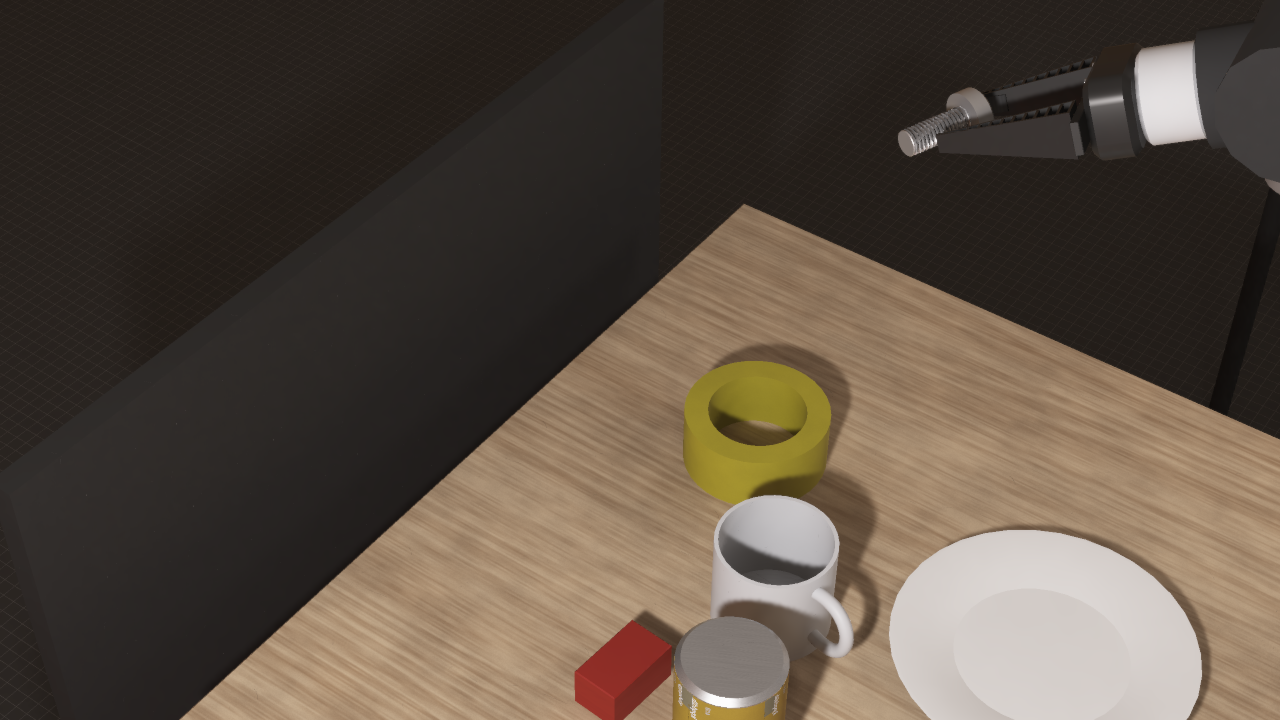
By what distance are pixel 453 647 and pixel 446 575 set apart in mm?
68

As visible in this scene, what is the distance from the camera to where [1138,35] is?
3.678 metres

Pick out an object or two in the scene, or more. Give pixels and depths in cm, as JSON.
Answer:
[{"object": "block", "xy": [623, 672], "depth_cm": 138.1}, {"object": "mug", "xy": [780, 557], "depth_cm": 147.9}]

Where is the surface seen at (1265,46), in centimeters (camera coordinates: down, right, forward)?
(-19.4, 38.8, 125.5)

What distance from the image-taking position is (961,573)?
1.478m

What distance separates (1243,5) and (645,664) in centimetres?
275.6

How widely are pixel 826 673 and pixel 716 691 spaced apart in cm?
17.2

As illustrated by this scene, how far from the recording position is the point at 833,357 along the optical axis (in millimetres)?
1664

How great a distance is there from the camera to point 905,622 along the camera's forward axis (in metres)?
1.440

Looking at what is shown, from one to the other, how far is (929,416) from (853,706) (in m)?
0.299

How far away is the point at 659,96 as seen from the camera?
1.811m

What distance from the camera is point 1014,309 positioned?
10.244ft

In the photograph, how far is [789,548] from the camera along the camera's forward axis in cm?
147.0

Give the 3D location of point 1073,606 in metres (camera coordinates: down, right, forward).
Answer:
(0.178, 0.314, 1.466)

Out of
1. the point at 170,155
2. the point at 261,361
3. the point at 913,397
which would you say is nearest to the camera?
the point at 261,361

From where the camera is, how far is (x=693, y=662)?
1.291 meters

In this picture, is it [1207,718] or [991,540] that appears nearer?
[1207,718]

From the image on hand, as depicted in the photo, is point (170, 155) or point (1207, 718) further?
point (170, 155)
